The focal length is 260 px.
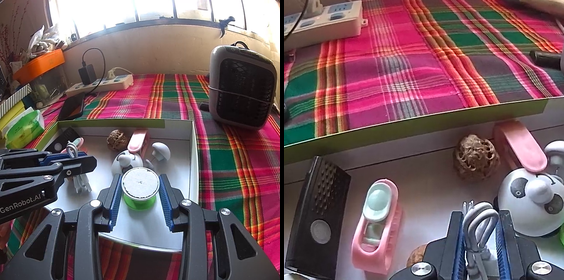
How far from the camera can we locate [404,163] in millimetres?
173

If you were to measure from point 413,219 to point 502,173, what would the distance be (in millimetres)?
67

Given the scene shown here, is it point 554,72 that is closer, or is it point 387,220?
point 387,220

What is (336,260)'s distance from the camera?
0.12 metres

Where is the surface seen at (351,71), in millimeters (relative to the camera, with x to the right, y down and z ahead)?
(-75, -68, 245)

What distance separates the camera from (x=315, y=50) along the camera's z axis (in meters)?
0.28

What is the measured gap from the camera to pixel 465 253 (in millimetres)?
97

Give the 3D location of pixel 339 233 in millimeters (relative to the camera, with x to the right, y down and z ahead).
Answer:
(-49, 51, 132)

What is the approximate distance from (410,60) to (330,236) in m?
0.19

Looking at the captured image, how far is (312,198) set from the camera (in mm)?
127

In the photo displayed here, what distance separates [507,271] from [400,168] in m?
0.11

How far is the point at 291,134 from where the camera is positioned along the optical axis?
0.19 m

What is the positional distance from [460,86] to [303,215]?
172 mm

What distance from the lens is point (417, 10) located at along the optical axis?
14.23 inches

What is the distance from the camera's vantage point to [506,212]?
0.369 feet

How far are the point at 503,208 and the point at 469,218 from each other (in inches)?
1.81

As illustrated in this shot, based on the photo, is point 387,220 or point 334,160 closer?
point 387,220

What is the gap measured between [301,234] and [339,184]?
4.0 centimetres

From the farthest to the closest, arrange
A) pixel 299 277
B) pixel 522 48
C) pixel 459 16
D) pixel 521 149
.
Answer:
pixel 459 16 > pixel 522 48 > pixel 521 149 > pixel 299 277

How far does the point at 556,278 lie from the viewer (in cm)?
6.3

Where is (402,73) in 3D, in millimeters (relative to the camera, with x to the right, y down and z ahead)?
(-22, -63, 241)

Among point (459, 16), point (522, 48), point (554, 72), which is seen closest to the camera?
point (554, 72)

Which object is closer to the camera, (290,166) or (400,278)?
(400,278)
